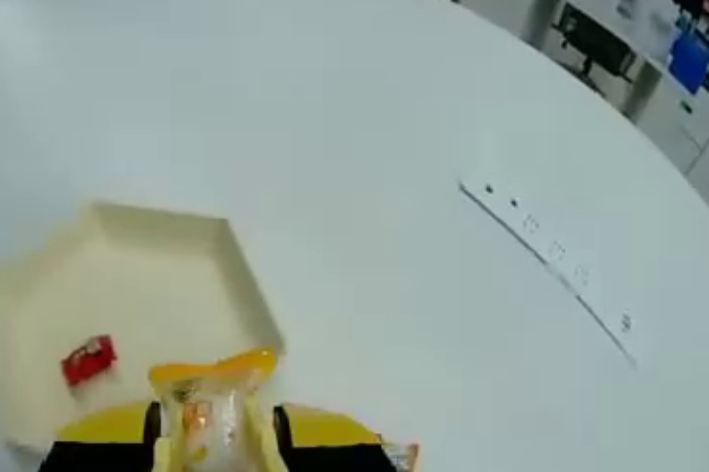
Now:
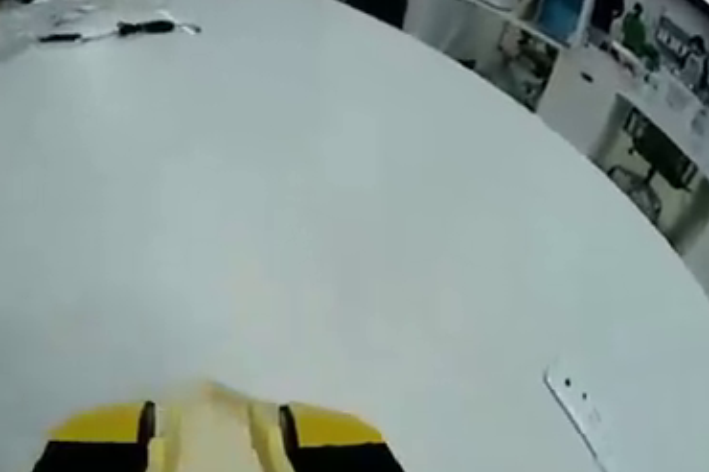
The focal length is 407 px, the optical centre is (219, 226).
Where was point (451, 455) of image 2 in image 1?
[365, 255]
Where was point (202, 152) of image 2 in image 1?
[98, 54]
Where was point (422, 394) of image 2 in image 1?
[321, 202]
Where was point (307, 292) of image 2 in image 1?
[194, 134]
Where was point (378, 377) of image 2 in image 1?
[271, 190]
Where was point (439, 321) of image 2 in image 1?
[332, 142]
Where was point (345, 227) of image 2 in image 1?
[230, 83]
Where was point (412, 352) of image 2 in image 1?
[306, 168]
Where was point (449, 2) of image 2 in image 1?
out of view
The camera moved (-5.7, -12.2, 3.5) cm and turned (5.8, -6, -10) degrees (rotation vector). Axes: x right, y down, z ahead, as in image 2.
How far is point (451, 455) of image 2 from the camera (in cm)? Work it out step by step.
Match in image 1: (365, 255)
Lens distortion: too large to triangulate
Estimated depth ≈ 27.4 cm
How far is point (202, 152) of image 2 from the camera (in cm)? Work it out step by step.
Match in image 1: (98, 54)
Lens distortion: too large to triangulate
Estimated depth ≈ 56.0 cm
